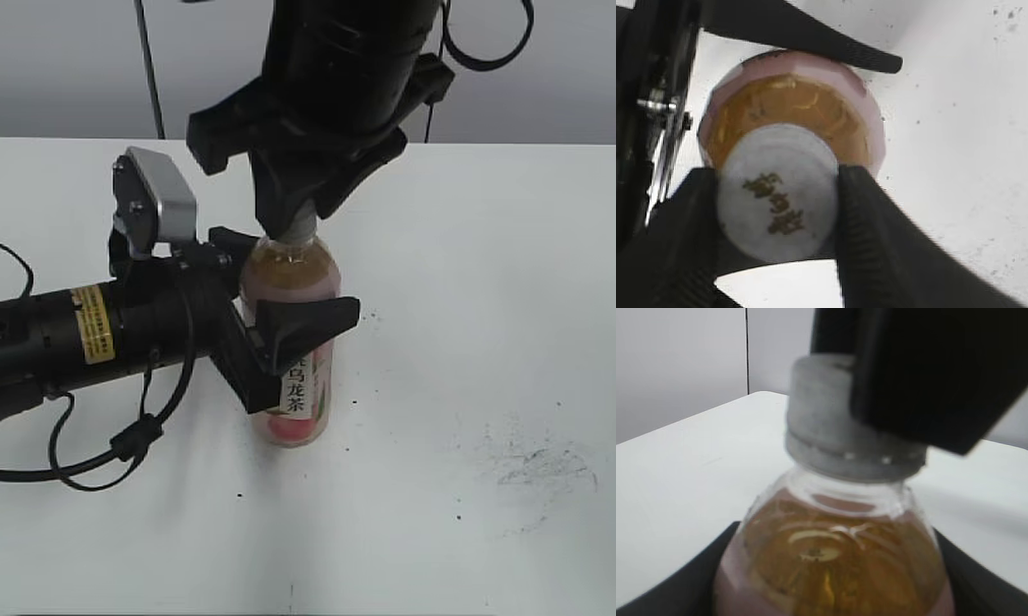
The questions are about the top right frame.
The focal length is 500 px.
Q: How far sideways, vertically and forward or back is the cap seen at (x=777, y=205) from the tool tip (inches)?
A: left 0.0in; up 0.3in; back 0.4in
